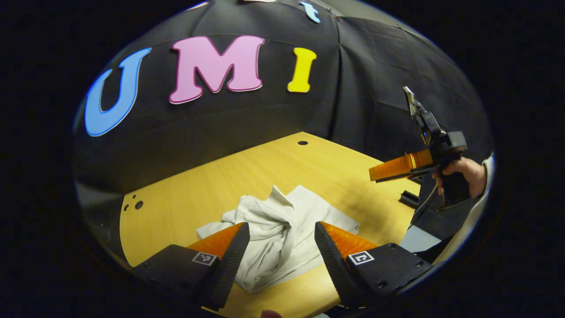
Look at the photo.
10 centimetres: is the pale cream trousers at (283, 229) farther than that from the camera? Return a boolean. True
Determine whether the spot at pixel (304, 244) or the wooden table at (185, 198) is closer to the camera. The spot at pixel (304, 244).
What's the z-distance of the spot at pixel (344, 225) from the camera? Around 27.1 centimetres.
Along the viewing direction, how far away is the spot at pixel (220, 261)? Around 6.1 centimetres.
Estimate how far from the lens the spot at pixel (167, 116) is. Around 35.6 centimetres.
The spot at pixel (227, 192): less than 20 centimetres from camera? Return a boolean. False
